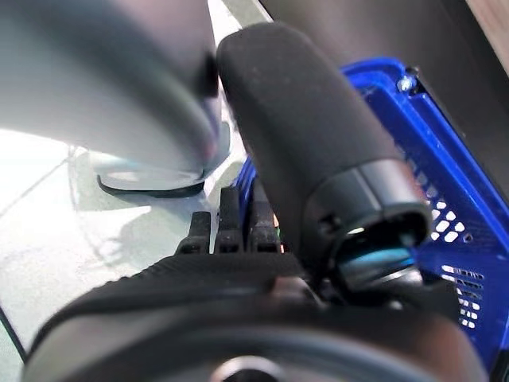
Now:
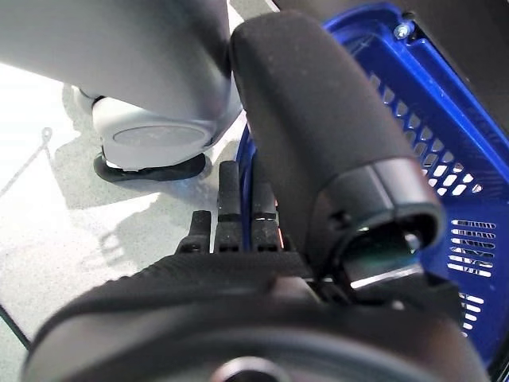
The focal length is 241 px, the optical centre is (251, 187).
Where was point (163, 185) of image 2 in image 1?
[162, 201]
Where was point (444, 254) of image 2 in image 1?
hidden
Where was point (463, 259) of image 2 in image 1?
hidden
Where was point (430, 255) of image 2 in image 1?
hidden
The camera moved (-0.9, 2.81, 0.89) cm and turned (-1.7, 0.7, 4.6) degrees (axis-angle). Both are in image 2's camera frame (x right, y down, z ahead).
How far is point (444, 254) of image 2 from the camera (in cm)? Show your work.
Same point in image 1: hidden, so can't triangulate
Estimated depth ≈ 38.6 cm
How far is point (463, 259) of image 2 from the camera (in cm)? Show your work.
Same point in image 1: hidden, so can't triangulate
Estimated depth ≈ 36.4 cm
